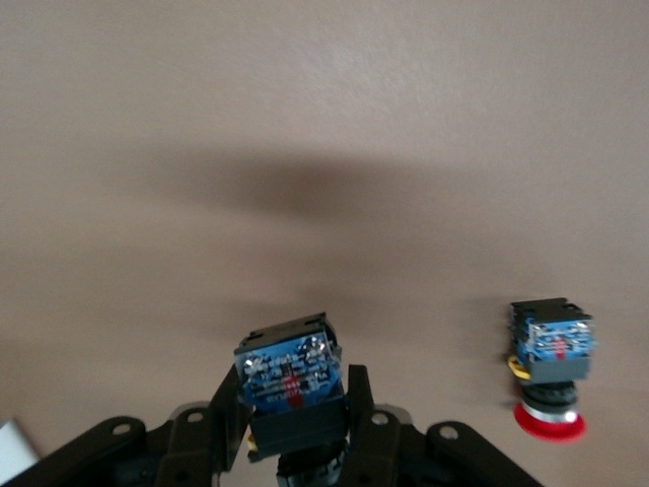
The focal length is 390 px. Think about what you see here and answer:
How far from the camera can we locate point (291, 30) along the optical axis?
7.94 inches

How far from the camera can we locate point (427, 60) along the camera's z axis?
0.202 metres

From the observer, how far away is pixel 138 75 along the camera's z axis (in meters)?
0.212

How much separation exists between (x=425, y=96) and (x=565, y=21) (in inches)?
2.97

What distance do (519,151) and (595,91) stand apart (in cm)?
4.6

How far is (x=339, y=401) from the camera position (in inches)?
5.23

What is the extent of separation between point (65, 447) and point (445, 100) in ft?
0.700

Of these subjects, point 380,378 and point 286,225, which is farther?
point 380,378

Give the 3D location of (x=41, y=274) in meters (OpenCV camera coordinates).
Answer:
(-0.184, 0.019, 0.250)

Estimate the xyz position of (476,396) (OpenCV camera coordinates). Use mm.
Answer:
(99, 100, 259)

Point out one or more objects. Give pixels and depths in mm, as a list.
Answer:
- button [288,383]: 133 mm

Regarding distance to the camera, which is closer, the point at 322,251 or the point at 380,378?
the point at 322,251

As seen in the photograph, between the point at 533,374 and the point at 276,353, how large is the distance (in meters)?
0.164

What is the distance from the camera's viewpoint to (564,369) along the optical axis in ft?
0.718

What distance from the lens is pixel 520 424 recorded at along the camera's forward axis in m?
0.242

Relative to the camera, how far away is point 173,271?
0.802 ft

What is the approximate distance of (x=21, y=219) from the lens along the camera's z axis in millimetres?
240

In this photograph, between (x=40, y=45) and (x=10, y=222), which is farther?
(x=10, y=222)
